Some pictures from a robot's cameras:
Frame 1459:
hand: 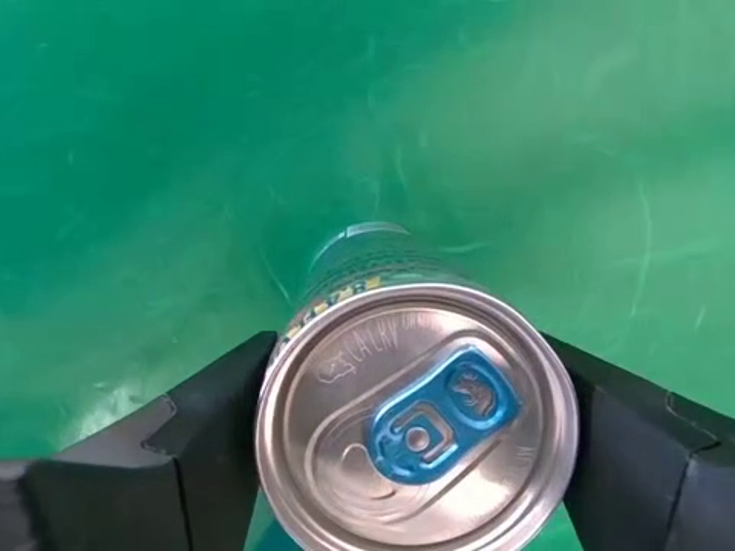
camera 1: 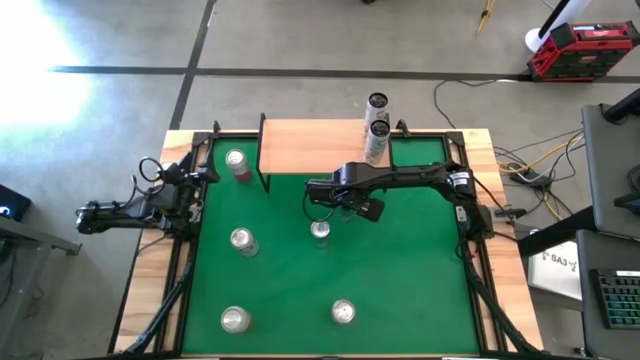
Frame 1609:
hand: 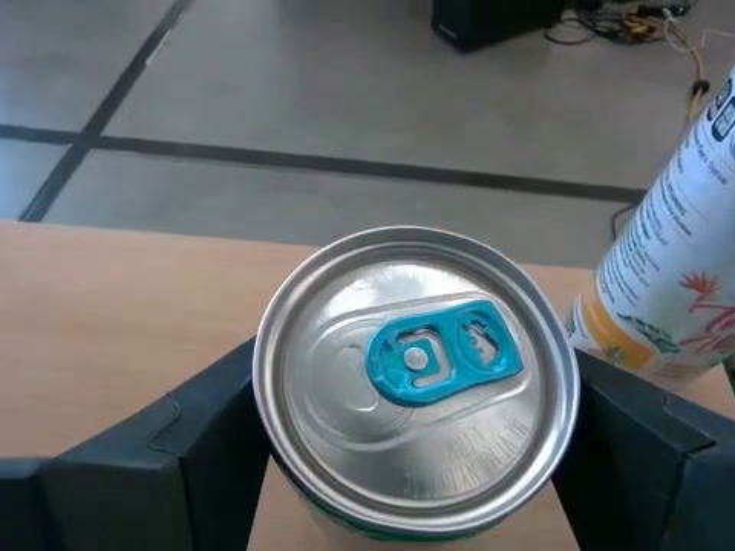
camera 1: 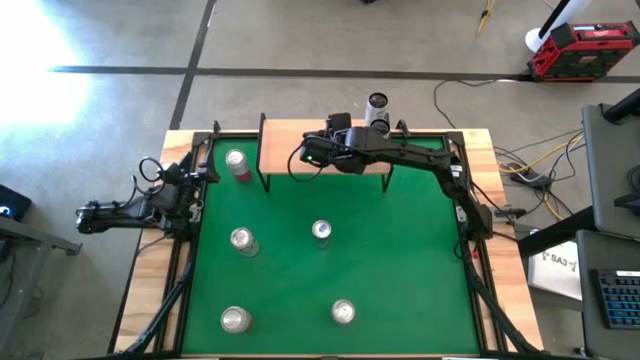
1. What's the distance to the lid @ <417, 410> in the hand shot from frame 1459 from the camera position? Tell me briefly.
Maybe 3.2 inches.
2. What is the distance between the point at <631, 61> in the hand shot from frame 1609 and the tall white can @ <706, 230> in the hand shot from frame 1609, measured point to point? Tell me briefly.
The distance is about 102.6 inches.
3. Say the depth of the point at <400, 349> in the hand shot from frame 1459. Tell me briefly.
Roughly 3.2 inches.
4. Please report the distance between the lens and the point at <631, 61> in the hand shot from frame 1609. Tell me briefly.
About 89.7 inches.
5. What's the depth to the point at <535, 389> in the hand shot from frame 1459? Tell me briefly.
Around 3.2 inches.
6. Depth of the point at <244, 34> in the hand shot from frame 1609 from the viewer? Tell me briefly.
The depth is 90.5 inches.
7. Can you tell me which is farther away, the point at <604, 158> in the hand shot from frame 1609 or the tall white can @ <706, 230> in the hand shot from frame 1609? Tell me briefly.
It would be the point at <604, 158> in the hand shot from frame 1609.
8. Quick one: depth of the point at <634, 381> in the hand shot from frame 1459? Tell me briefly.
The point at <634, 381> in the hand shot from frame 1459 sits about 3.1 inches away.
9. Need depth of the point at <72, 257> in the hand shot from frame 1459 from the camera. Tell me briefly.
8.7 inches.
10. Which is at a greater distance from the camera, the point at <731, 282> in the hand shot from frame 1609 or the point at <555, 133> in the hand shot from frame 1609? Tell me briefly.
That would be the point at <555, 133> in the hand shot from frame 1609.
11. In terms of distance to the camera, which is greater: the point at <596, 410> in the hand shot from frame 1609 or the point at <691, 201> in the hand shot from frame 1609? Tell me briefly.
That would be the point at <691, 201> in the hand shot from frame 1609.
